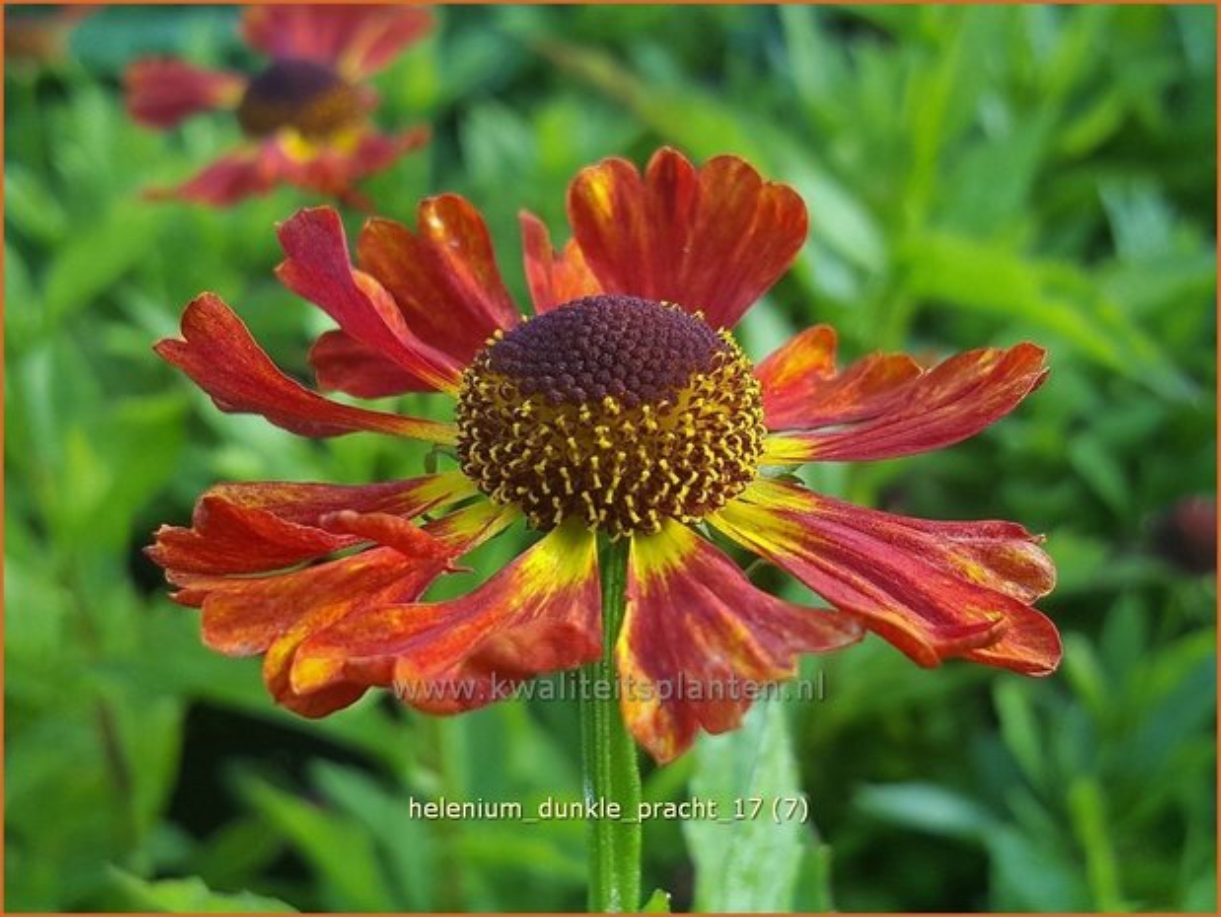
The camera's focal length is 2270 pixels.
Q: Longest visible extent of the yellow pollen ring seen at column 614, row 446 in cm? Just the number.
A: 2.0
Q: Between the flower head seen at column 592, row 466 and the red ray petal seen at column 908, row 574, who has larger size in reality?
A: flower head
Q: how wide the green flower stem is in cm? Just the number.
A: 0.3
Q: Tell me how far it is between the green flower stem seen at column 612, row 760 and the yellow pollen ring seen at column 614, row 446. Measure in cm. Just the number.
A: 2.3
